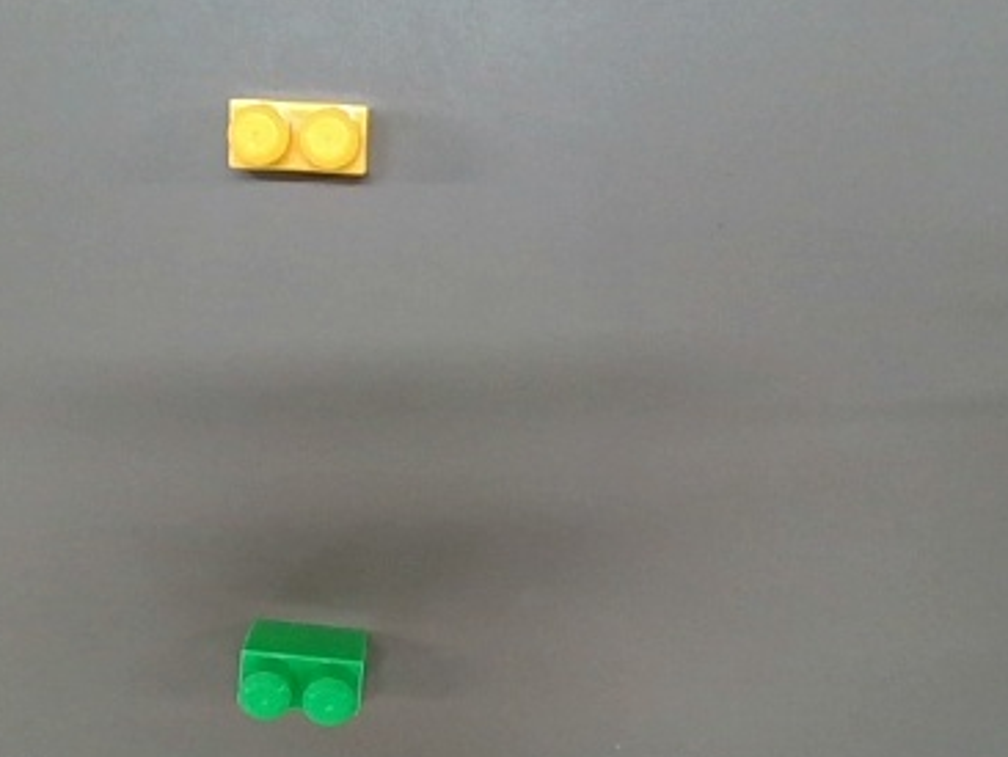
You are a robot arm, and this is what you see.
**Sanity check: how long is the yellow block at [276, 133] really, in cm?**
6.1

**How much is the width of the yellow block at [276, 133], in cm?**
3.1

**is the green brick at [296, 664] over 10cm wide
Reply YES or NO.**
NO

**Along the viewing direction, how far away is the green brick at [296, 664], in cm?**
53.8

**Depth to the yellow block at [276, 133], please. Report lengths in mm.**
477

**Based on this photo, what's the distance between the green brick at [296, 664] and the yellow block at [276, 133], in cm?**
26.1

